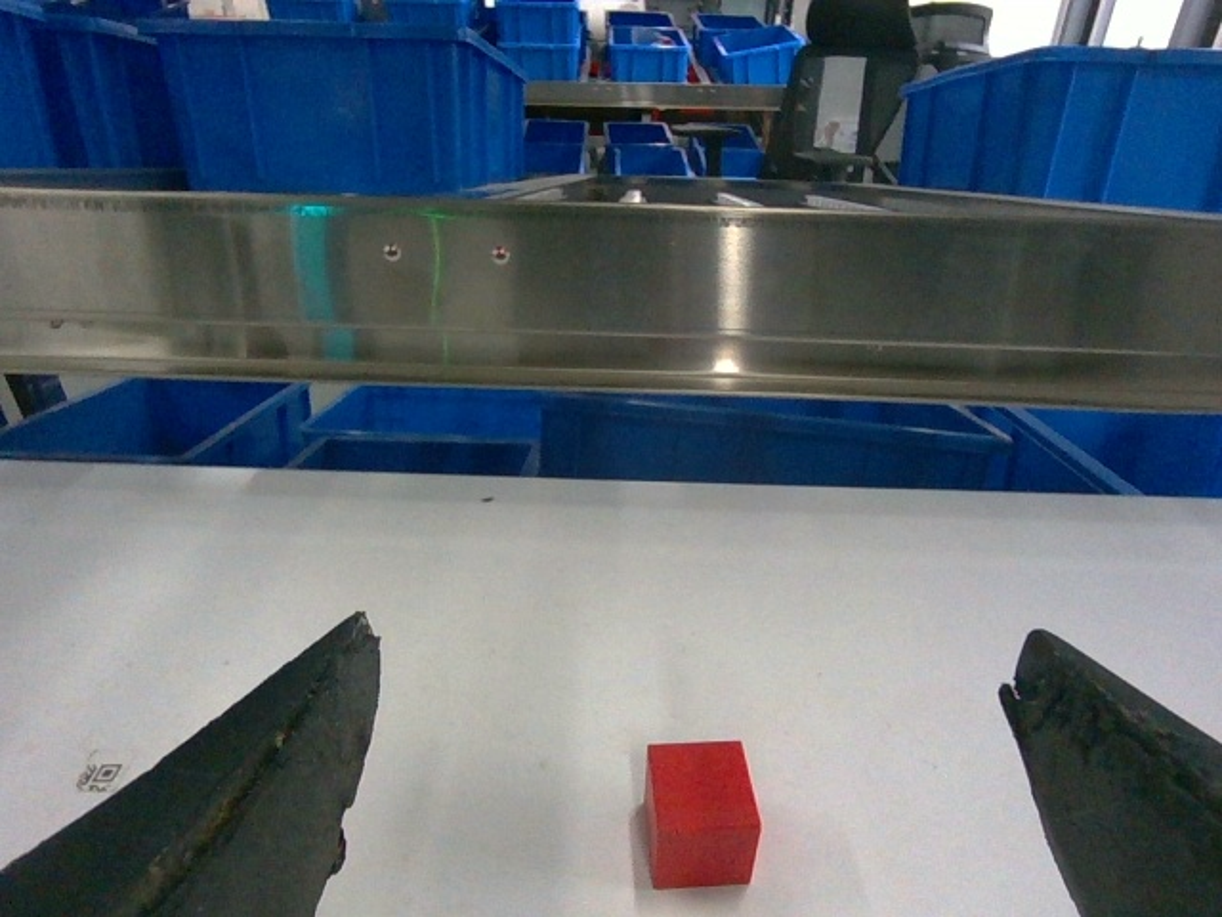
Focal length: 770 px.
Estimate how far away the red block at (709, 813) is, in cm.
25.4
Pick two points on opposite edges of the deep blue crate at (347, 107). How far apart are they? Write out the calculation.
True size ≈ 40.9 cm
Opposite edges: (175, 105), (524, 111)
Size in the image = √((524 - 175)² + (111 - 105)²) = 349 px
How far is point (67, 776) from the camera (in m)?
0.30
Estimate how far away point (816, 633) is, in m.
0.38
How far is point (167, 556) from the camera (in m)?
0.42
